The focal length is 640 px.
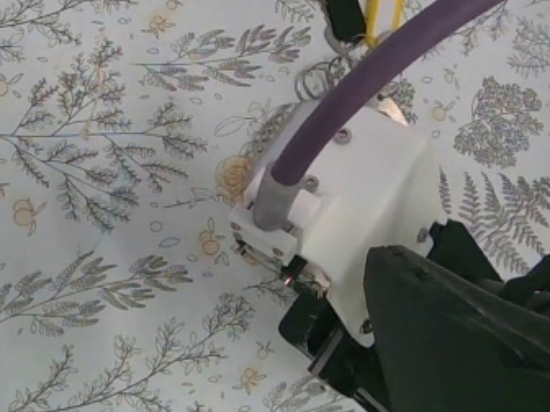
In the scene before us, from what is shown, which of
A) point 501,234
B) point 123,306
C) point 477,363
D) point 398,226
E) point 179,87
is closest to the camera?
point 477,363

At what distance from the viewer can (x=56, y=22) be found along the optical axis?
33.1 centimetres

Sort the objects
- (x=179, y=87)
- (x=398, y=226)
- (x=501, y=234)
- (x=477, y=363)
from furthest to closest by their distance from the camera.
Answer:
(x=501, y=234) > (x=179, y=87) > (x=398, y=226) > (x=477, y=363)

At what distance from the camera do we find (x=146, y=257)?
1.099 feet

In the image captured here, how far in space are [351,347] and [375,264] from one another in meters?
0.08

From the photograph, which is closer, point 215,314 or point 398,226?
point 398,226

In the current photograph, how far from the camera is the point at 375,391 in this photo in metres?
0.24

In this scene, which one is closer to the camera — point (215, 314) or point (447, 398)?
point (447, 398)

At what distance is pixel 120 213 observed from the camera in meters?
0.33

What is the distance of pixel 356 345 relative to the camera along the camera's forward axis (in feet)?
0.77

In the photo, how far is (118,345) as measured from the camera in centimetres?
32.5

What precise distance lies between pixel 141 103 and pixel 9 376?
0.16m

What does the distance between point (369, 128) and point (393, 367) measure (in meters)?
0.09

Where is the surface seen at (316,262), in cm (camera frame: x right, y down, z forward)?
(1.2, 1.7, 20.0)

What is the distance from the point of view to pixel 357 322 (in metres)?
0.23

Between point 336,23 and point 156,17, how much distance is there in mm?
110

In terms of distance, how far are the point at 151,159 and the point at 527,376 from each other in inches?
10.88

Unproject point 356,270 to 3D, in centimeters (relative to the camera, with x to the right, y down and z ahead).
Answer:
(2.5, 2.0, 20.8)

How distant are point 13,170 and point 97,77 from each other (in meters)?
0.07

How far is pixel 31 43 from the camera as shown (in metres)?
0.33

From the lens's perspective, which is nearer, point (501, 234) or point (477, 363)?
point (477, 363)

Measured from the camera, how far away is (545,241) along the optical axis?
0.43m

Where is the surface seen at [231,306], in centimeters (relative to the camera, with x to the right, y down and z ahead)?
(-2.4, 5.5, 34.9)
